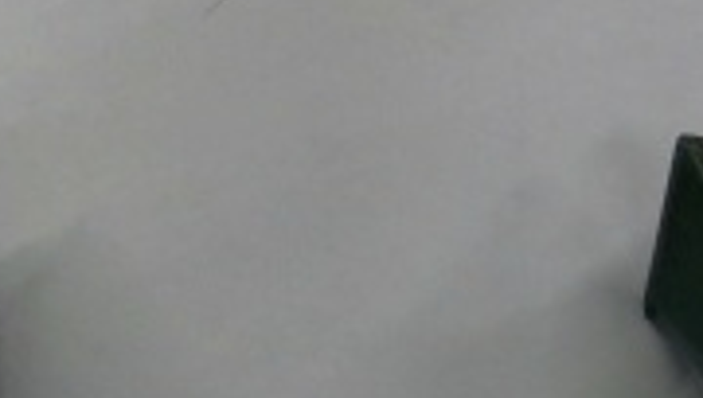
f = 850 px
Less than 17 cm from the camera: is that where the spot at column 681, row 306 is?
Yep

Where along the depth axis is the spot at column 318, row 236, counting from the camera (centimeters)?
Approximately 11.1 cm

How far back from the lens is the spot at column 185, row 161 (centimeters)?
Approximately 11.4 cm

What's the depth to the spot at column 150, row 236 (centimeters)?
Approximately 10.9 cm

